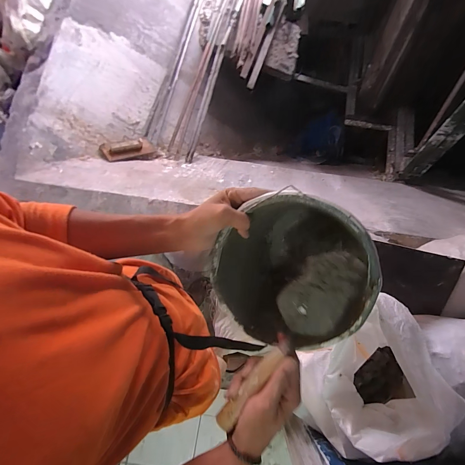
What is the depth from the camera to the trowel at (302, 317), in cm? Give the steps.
Opposite edges: (355, 256), (216, 422)
Actual size across the line of sight ≈ 29.1 cm
Size in pixels = √((355 - 216)² + (422 - 256)²) = 217 px
Focal length ≈ 280 px
Distance from the camera = focal length × actual size / size in pixels = 280 × 29.1 / 217 = 37.5 cm
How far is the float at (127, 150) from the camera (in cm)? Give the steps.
Opposite edges: (100, 153), (155, 148)
Actual size across the line of sight ≈ 27.9 cm
Size in pixels = √((155 - 100)² + (153 - 148)²) = 55 px
Distance from the camera = focal length × actual size / size in pixels = 280 × 27.9 / 55 = 142.0 cm
